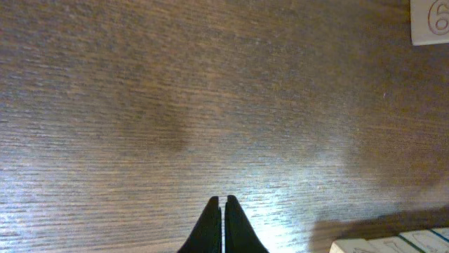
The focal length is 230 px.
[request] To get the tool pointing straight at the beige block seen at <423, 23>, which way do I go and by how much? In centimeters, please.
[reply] right 11.1 centimeters and up 6.9 centimeters
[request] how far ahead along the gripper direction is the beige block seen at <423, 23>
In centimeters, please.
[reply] 6.7 centimeters
